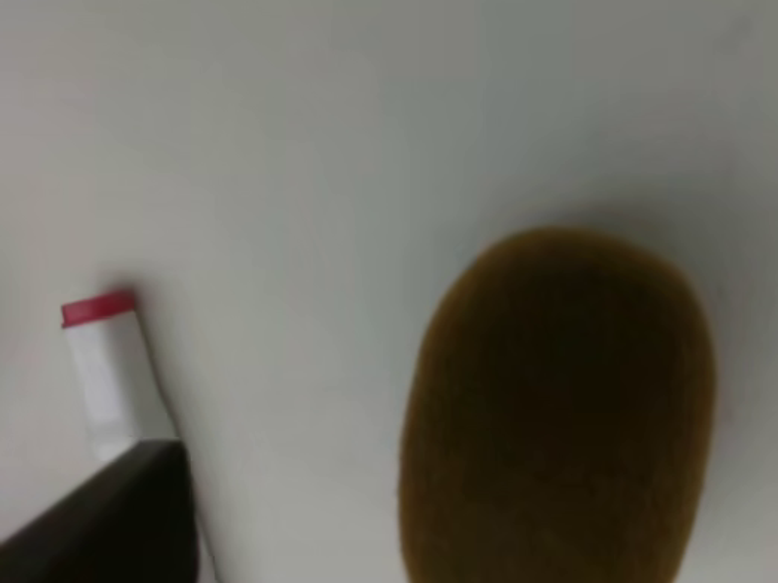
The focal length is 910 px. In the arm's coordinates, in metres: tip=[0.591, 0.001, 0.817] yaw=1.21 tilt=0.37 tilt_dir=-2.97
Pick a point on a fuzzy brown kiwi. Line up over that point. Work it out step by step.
Fuzzy brown kiwi: at (555, 448)
Going straight down, the gripper lands at: (554, 349)
Offset right in the picture ≈ 0.003 m
Offset up in the picture ≈ -0.014 m
Picture right, in the arm's axes = (cos(yaw), sin(yaw)) = (cos(1.21), sin(1.21)) = (0.353, 0.936)
Picture up, in the arm's axes = (-sin(yaw), cos(yaw)) = (-0.936, 0.353)
Move = offset right × picture right + offset up × picture up = 0.003 × (0.353, 0.936) + (-0.014) × (-0.936, 0.353) = (0.014, -0.002) m
Target = tip + move = (0.591, 0.001) + (0.014, -0.002) = (0.605, -0.001) m
Length of the move = √(0.014² + (-0.002)²) = 0.014 m
Lined up to begin with (within 0.02 m)? 0.014 < 0.02, so yes
